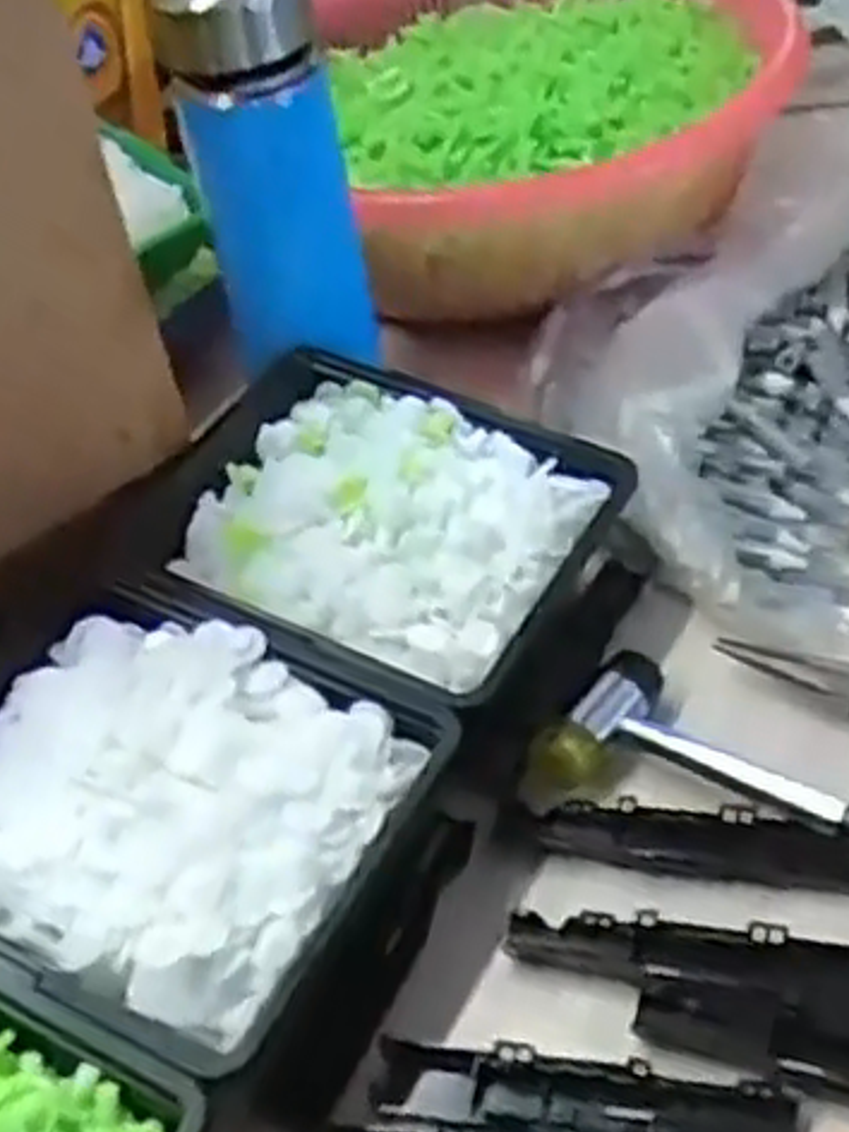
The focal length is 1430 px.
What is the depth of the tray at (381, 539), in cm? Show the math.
Endpoints: (193, 443), (566, 591)
Physical span ≈ 15.8 cm
Apparent span = √((566 − 193)² + (591 − 443)²) = 401 px
Depth = focal length × physical span ÷ apparent span = 1430 × 15.8 ÷ 401 = 56.3 cm
